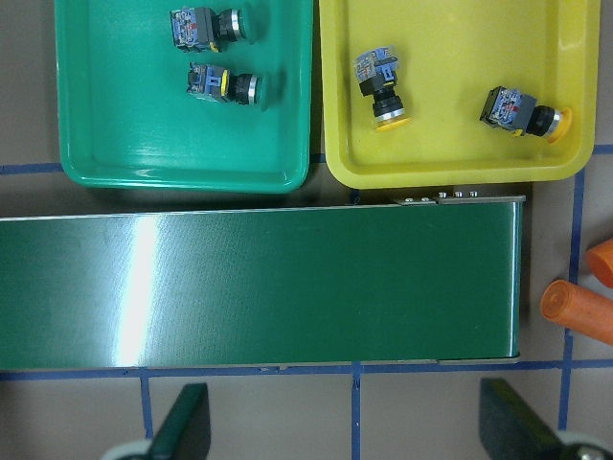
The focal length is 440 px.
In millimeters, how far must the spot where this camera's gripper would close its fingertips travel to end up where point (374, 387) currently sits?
376

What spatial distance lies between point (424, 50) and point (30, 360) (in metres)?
0.504

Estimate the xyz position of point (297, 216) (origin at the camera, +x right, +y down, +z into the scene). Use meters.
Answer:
(-0.014, -0.010, 0.411)

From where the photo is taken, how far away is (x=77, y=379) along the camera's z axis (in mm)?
516

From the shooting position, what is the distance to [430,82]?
1.498ft

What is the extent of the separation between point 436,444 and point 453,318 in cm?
19.4

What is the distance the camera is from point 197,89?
43.0 cm

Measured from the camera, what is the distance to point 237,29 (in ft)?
1.391

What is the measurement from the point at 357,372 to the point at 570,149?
0.327m

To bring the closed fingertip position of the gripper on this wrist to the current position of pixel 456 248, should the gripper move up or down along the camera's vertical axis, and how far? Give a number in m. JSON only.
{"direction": "up", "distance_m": 0.040}

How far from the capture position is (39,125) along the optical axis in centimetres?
46.9

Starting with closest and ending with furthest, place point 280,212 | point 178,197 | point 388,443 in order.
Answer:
point 280,212, point 178,197, point 388,443

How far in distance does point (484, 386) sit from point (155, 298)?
35.1 centimetres

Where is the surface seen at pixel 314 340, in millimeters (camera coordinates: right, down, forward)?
(2, 110, 428)

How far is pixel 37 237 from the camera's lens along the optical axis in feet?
1.372

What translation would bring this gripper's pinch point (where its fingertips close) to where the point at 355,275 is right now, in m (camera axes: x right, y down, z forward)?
(0.030, -0.014, 0.259)

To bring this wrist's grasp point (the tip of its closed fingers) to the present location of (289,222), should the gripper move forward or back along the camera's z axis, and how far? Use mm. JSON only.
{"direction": "forward", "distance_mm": 252}

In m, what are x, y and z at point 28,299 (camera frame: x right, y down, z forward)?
(-0.276, 0.070, 0.428)

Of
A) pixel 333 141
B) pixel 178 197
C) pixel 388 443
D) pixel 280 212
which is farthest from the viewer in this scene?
pixel 388 443

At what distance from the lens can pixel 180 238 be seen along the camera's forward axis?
416mm

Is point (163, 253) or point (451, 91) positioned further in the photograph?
point (451, 91)

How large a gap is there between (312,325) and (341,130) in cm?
19.6

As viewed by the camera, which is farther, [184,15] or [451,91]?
[451,91]

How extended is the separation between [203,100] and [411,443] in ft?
1.486

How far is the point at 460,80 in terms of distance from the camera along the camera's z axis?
45.5 centimetres

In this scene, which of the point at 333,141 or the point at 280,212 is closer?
the point at 280,212

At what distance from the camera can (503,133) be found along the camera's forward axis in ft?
1.517
